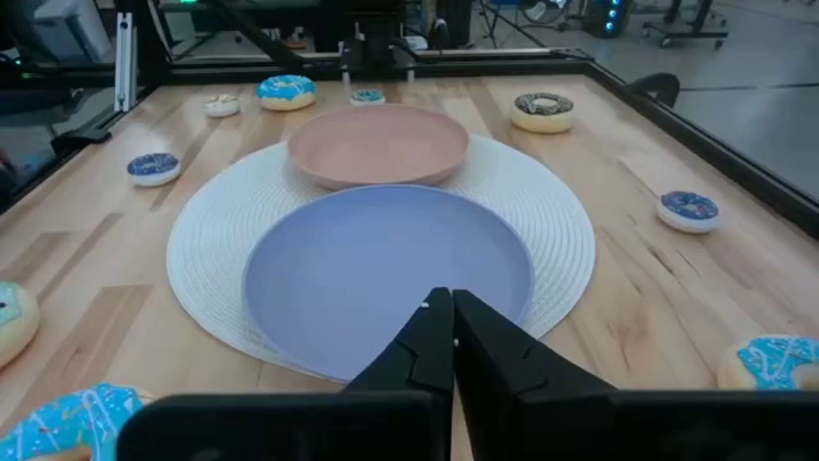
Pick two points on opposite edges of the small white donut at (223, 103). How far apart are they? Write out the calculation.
Actual size ≈ 4.5 cm
Edges: (204, 105), (238, 105)
Apparent size = 238 − 204 = 34 px
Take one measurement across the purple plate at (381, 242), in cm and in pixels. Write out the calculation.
Actual size ≈ 19.5 cm
Edges: (249, 316), (514, 230)
Apparent size = √((514 − 249)² + (316 − 230)²) = 279 px
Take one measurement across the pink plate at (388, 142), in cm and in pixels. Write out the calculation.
Actual size ≈ 18.9 cm
Edges: (288, 149), (467, 142)
Apparent size = √((467 − 288)² + (149 − 142)²) = 179 px
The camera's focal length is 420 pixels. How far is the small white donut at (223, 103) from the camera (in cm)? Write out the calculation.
Distance = focal length × actual size / apparent size = 420 × 4.5 / 34 = 55.6 cm
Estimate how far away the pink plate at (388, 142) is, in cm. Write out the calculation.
Distance = focal length × actual size / apparent size = 420 × 18.9 / 179 = 44.3 cm
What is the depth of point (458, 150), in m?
0.441
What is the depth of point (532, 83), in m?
0.679
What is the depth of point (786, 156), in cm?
202.5
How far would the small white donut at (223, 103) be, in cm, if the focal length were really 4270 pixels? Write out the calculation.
Distance = focal length × actual size / apparent size = 4270 × 4.5 / 34 = 565.1 cm
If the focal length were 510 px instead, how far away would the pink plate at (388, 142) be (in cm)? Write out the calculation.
Distance = focal length × actual size / apparent size = 510 × 18.9 / 179 = 53.8 cm
